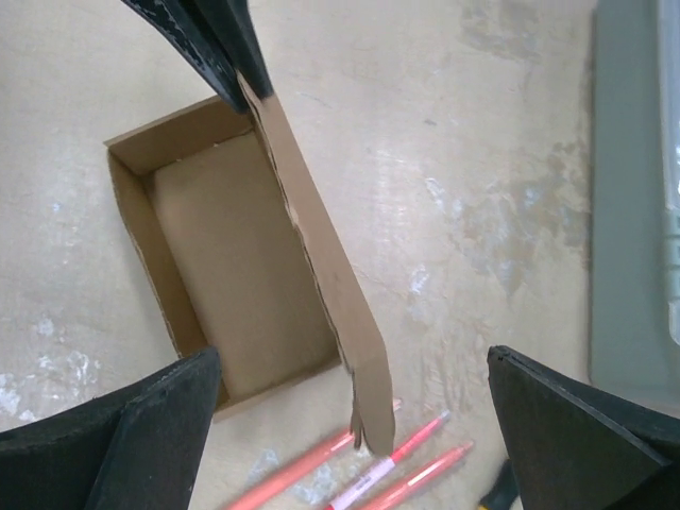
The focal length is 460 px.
the spot at (181, 287) camera depth: 30.8 cm
distance from camera to the spot at (385, 286): 34.7 cm
the spot at (530, 471) vs the spot at (597, 179) farther: the spot at (597, 179)
camera-to-spot at (391, 41) distance: 40.8 cm
